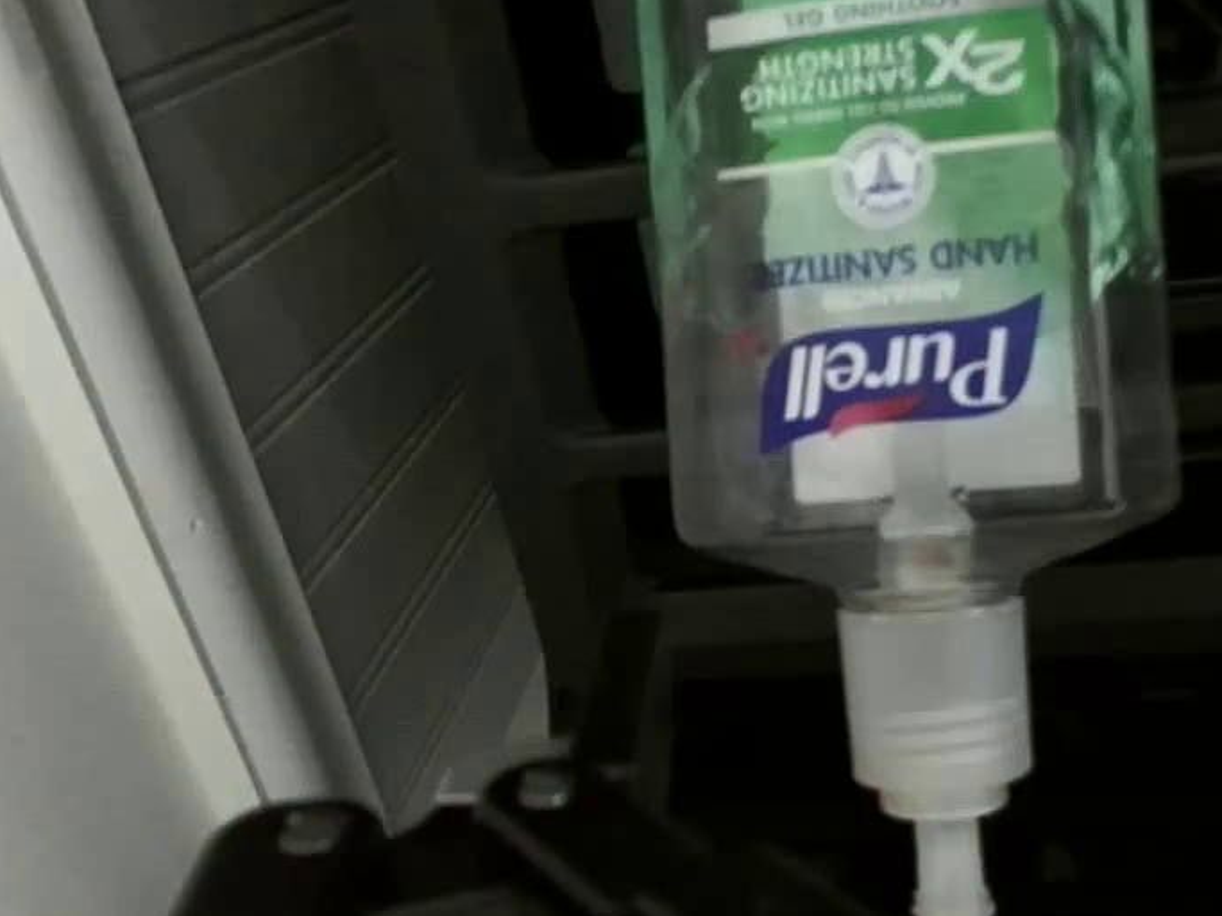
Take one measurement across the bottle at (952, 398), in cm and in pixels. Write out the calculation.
Real size: about 6.8 cm
Edge pixels: (669, 419), (1167, 383)
Size in pixels = sqrt((1167 - 669)^2 + (419 - 383)^2) = 499 px
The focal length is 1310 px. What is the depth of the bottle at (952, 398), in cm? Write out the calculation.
Depth = focal length * real size / size in pixels = 1310 * 6.8 / 499 = 17.9 cm
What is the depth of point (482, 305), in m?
0.227
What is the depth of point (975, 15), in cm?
16.3
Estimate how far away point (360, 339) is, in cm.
36.4
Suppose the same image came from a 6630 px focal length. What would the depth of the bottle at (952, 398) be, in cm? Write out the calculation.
Depth = focal length * real size / size in pixels = 6630 * 6.8 / 499 = 90.3 cm
